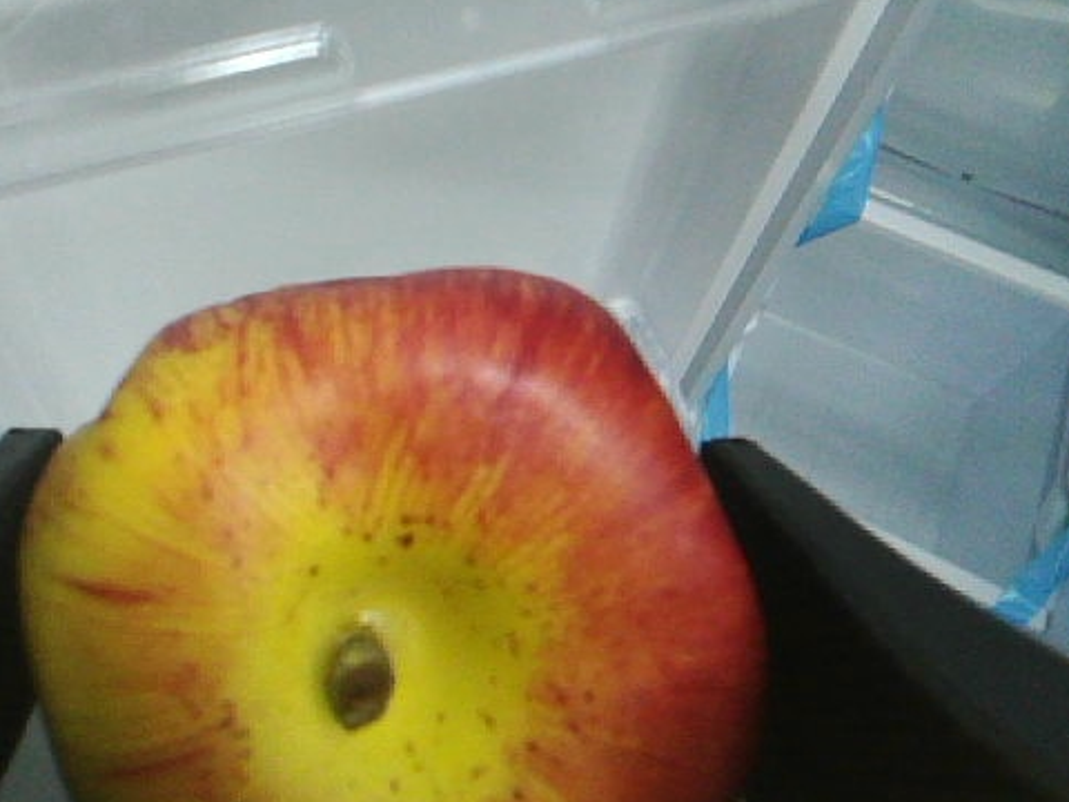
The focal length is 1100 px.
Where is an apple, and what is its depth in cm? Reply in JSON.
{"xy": [381, 542], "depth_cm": 9.4}
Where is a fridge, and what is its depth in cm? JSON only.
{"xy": [85, 41], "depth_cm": 23.6}
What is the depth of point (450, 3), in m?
0.254
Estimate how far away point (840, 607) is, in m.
0.087
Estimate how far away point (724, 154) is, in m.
0.459
